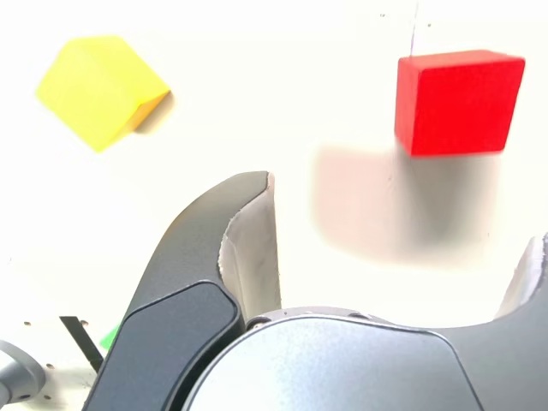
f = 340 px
Looking at this photo, what's the depth of the surface at [209, 266], in cm?
=> 7.7 cm
How far into the scene is the surface at [484, 265], counting from the camera, in cm?
=> 22.5 cm
What is the direct line distance between the surface at [505, 339] and the surface at [484, 265], in cm?
=> 20.1 cm
